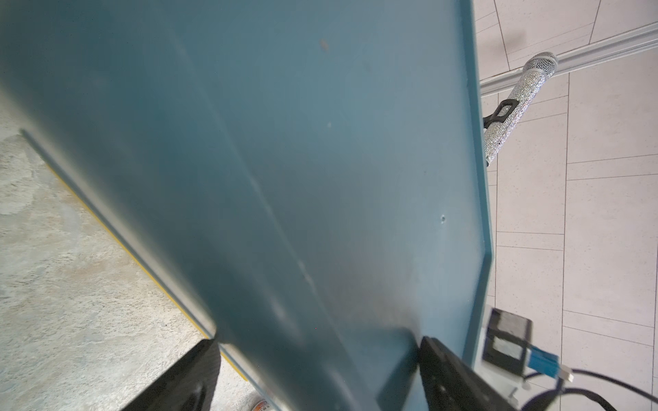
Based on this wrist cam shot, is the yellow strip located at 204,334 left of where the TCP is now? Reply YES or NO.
YES.
